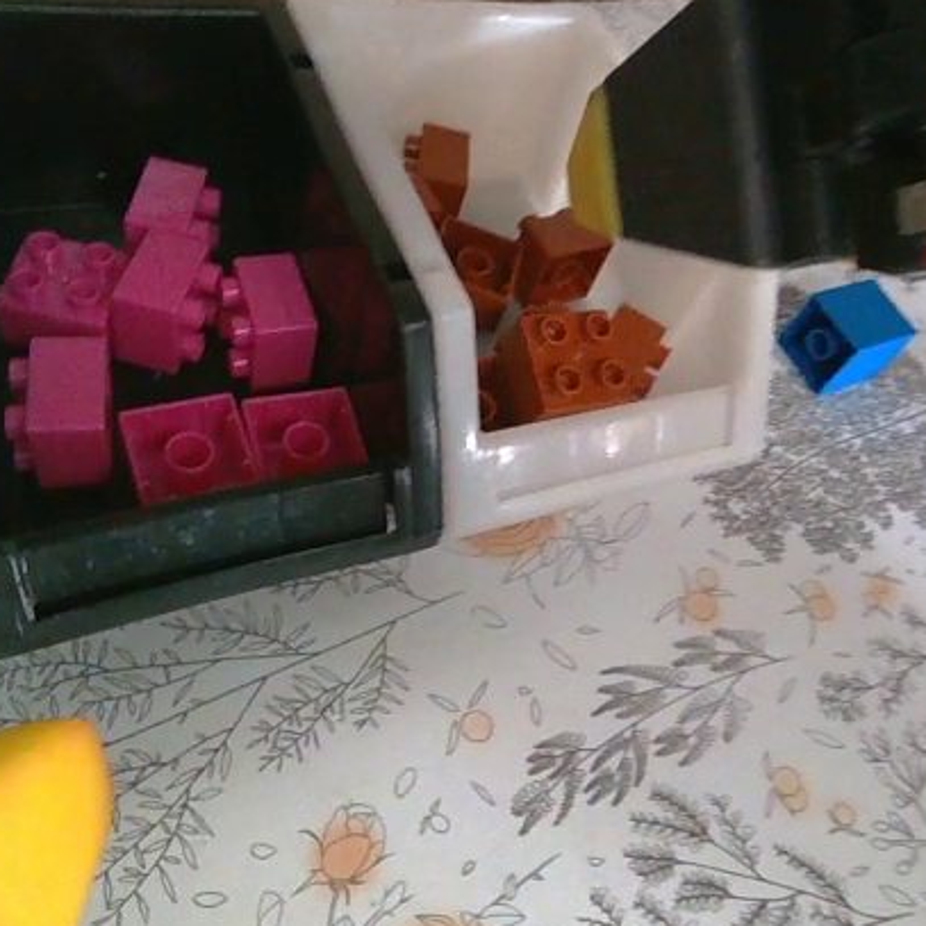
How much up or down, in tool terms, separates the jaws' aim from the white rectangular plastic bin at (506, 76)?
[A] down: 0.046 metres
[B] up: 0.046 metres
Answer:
B
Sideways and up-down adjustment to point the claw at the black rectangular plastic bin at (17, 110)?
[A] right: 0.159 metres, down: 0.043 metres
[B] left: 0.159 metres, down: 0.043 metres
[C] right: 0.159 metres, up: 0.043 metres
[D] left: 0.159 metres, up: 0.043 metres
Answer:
D
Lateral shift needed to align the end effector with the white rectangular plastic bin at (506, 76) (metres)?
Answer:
left: 0.009 metres
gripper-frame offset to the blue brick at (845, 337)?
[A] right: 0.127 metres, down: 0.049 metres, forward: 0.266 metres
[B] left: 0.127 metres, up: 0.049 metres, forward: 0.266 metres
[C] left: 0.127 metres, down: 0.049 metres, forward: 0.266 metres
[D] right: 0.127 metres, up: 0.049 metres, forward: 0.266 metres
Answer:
A
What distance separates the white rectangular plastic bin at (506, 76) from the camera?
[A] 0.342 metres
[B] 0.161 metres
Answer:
A
